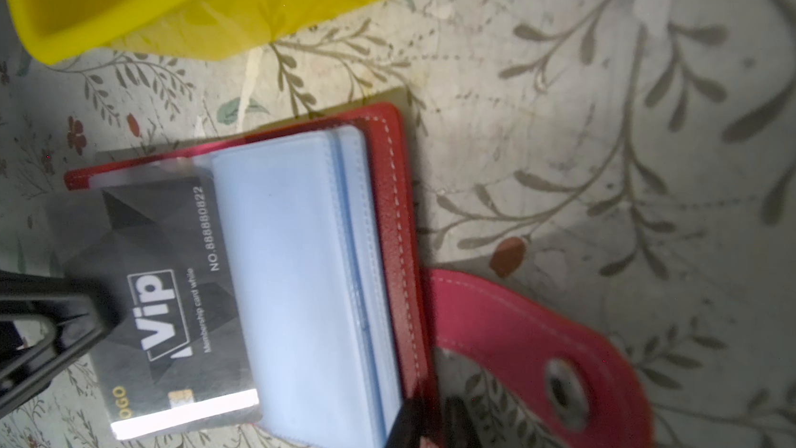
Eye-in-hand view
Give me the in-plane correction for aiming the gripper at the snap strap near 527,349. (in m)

right 0.022, up 0.029

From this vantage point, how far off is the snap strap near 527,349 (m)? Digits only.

0.079

